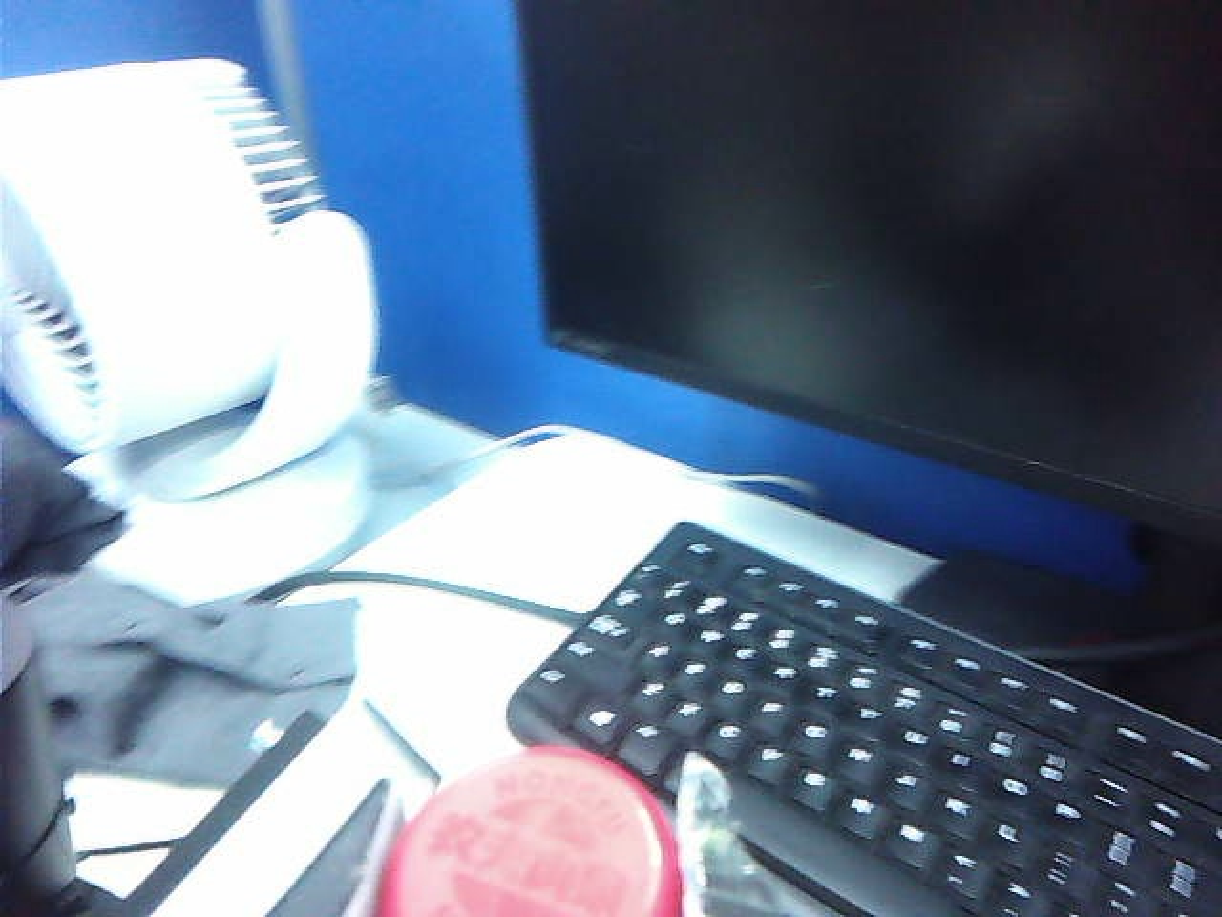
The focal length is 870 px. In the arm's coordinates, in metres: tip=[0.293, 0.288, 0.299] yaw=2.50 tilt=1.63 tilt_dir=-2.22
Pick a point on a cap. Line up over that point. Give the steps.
Cap: at (531, 841)
Going straight down, the gripper lands at: (540, 793)
Offset right in the image ≈ 0.000 m
Offset up in the image ≈ -0.009 m
Image right, in the arm's axes = (cos(yaw), sin(yaw)) = (cos(2.50), sin(2.50)) = (-0.801, 0.598)
Image up, in the arm's axes = (-sin(yaw), cos(yaw)) = (-0.598, -0.801)
Move = offset right · image right + offset up · image up = 0.000 · (-0.801, 0.598) + (-0.009) · (-0.598, -0.801) = (0.005, 0.007) m
Goal = tip + move = (0.293, 0.288) + (0.005, 0.007) = (0.298, 0.295) m
Length of the move = √(0.005² + 0.007²) = 0.009 m
Lined up before moving (within 0.02 m)? 0.009 < 0.02, so yes
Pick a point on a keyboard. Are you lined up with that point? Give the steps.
Keyboard: at (898, 717)
Going straight down, the gripper lands at: (540, 793)
Offset right in the image ≈ 0.116 m
Offset up in the image ≈ 0.199 m
Image right, in the arm's axes = (cos(yaw), sin(yaw)) = (cos(2.50), sin(2.50)) = (-0.801, 0.598)
Image up, in the arm's axes = (-sin(yaw), cos(yaw)) = (-0.598, -0.801)
Move = offset right · image right + offset up · image up = 0.116 · (-0.801, 0.598) + 0.199 · (-0.598, -0.801) = (-0.212, -0.090) m
Goal = tip + move = (0.293, 0.288) + (-0.212, -0.090) = (0.081, 0.198) m
Length of the move = √((-0.212)² + (-0.090)²) = 0.230 m
Lined up (within 0.02 m)? 0.230 ≥ 0.02, so no
